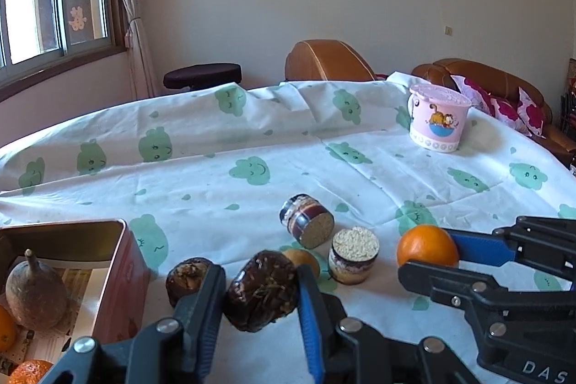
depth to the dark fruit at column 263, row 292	3.9 in
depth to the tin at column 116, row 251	5.8 in
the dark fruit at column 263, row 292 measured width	1.4 in
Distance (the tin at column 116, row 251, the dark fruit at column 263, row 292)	3.8 in
